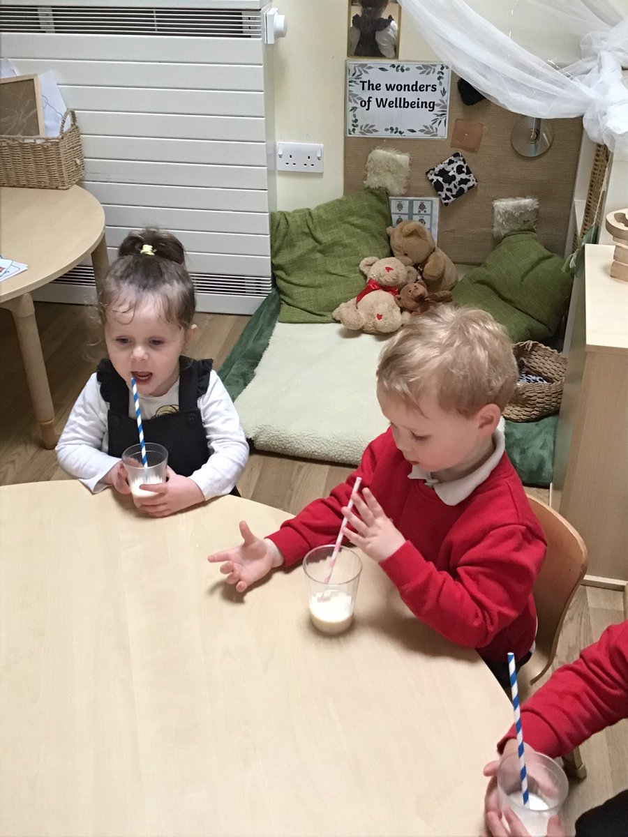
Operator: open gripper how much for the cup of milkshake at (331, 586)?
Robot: 0.2 ft or so.
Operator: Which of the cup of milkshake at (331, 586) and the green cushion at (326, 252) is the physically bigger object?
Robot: The green cushion is larger.
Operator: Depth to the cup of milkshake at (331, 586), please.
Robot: The depth is 5.2 ft.
